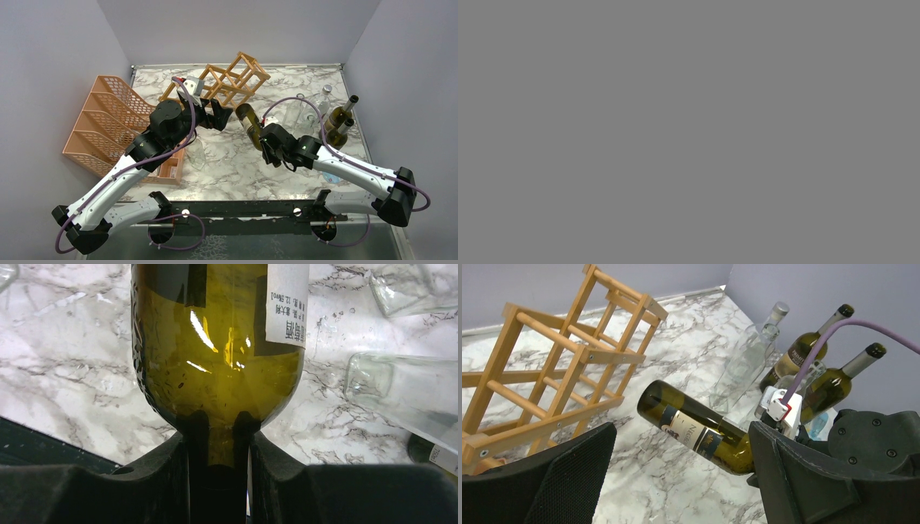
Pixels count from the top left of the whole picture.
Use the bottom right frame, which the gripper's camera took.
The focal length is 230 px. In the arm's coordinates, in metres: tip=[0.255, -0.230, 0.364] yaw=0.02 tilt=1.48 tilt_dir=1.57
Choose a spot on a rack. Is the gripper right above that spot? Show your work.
Rack: pixel (553, 367)
Where the gripper would land: (635, 513)
Gap right in the image ≈ -0.186 m
Gap up in the image ≈ 0.220 m
Image right, in the arm's axes = (cos(yaw), sin(yaw)) = (cos(0.02), sin(0.02)) = (1.000, 0.020)
Image up, in the arm's axes = (-sin(yaw), cos(yaw)) = (-0.020, 1.000)
Move = gap right · image right + gap up · image up = -0.186 · (1.000, 0.020) + 0.220 · (-0.020, 1.000) = (-0.190, 0.216) m
Goal = tip + move = (0.255, -0.230) + (-0.190, 0.216) = (0.065, -0.014) m
Distance to move = √((-0.190)² + 0.216²) = 0.288 m
Lined up (within 0.02 m)? 0.288 ≥ 0.02, so no
